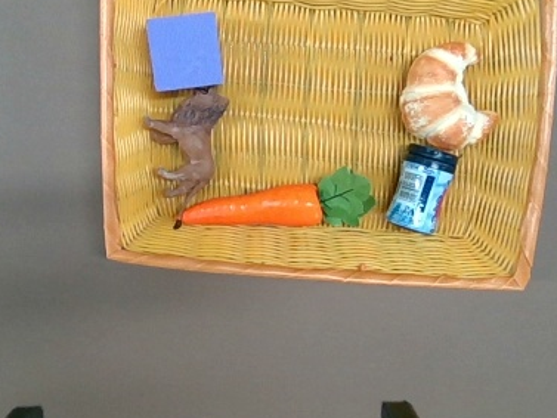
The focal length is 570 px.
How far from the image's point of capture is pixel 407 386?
0.607 m

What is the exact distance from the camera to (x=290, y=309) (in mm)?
589

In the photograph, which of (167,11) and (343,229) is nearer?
(167,11)

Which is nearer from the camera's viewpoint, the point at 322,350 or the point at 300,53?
the point at 300,53

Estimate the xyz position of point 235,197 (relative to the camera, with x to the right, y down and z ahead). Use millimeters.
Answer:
(-42, -12, 561)

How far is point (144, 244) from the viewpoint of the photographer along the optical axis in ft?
1.729

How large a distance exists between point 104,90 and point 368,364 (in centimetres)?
37.7

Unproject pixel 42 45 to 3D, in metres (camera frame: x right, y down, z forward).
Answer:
(-0.230, -0.159, 0.542)

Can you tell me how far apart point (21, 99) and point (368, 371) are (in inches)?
17.60

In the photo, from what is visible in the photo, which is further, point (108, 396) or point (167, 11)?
point (108, 396)

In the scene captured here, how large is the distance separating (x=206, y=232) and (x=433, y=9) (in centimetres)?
29.9

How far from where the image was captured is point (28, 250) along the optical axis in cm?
57.1

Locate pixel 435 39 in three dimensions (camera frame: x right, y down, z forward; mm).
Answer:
(149, -163, 551)

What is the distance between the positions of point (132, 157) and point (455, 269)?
12.67 inches

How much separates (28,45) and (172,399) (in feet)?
1.271

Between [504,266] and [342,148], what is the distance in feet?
0.624

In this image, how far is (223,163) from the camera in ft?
1.849

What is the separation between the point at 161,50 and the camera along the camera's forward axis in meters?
0.481

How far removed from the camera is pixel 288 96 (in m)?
0.556

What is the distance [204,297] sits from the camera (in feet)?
1.917

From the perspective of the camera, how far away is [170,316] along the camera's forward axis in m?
0.586
